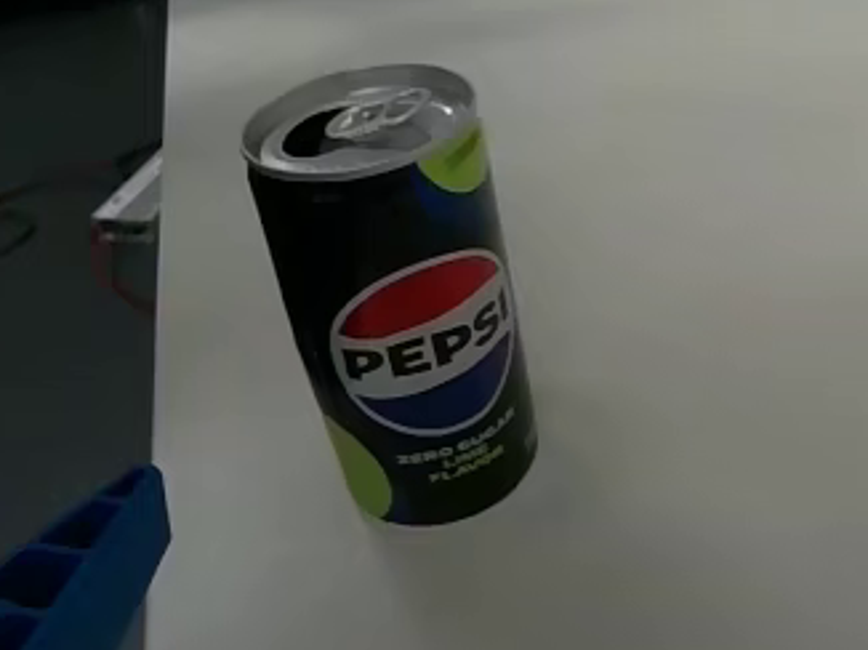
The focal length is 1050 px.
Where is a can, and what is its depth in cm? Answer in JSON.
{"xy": [384, 238], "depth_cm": 21.4}
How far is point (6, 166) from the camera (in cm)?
238.0
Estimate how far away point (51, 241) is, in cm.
205.2
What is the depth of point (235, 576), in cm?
25.1
